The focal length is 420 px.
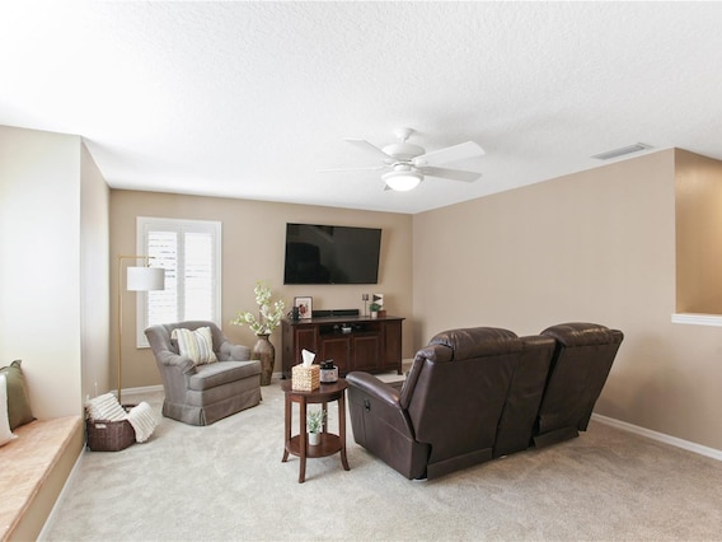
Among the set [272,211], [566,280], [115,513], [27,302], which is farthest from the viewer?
[272,211]

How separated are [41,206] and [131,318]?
2569 millimetres

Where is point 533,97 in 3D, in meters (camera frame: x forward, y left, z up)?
(2.66, -1.10, 1.11)

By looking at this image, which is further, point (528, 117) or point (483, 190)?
point (483, 190)

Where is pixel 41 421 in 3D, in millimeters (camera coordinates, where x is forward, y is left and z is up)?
(3153, 2387, -1125)

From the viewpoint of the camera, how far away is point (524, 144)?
3.59 meters

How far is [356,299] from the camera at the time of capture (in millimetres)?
6912

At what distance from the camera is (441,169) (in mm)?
3367

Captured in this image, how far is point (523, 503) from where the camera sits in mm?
2700

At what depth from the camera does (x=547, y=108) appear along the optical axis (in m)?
2.84

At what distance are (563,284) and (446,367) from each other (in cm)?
283

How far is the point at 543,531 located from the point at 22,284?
3.89m

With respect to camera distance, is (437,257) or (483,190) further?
(437,257)

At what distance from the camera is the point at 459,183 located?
16.6ft

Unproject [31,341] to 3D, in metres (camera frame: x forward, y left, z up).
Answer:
(3.16, 2.46, -0.53)

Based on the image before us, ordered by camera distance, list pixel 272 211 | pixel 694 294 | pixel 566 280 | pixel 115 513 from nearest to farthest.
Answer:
pixel 115 513 < pixel 694 294 < pixel 566 280 < pixel 272 211

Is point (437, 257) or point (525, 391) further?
point (437, 257)

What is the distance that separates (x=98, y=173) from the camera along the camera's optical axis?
4.31m

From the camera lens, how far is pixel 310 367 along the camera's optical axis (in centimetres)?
320

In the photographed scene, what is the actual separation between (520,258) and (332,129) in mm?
3167

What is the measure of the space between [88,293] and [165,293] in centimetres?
194

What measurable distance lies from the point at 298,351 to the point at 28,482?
364 cm

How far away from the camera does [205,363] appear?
15.6 feet
